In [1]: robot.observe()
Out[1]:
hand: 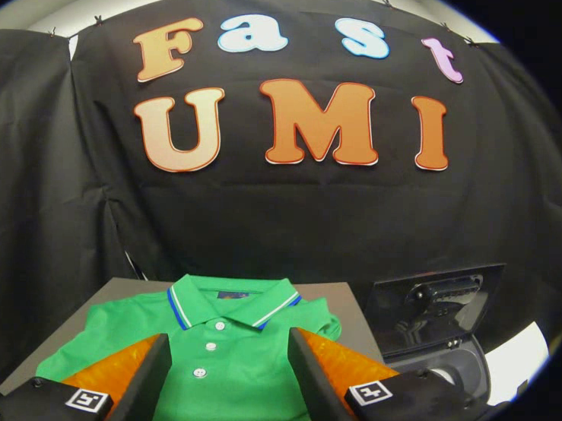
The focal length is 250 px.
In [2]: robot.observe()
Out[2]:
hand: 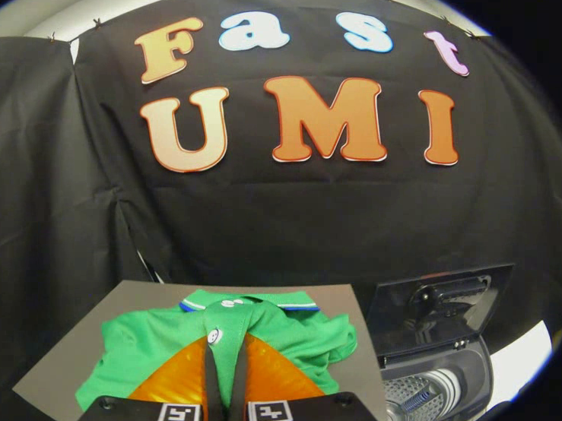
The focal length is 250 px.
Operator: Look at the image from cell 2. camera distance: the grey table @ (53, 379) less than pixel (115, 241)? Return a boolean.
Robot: True
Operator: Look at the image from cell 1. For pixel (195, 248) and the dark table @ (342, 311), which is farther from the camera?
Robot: pixel (195, 248)
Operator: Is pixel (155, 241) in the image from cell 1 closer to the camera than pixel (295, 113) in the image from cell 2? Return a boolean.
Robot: False
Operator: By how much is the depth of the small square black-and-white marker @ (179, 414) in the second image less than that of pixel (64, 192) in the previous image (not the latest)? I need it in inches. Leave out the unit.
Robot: 22.6
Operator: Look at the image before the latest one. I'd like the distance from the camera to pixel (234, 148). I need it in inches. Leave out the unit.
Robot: 31.8
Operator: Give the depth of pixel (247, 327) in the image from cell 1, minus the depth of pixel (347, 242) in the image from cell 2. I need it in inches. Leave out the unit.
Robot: -26.7
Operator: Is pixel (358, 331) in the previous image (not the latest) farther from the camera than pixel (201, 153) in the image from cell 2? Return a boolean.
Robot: False
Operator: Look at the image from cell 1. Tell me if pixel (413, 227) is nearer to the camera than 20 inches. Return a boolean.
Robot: False
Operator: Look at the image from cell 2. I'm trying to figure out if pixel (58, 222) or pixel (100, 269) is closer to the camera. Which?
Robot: pixel (58, 222)
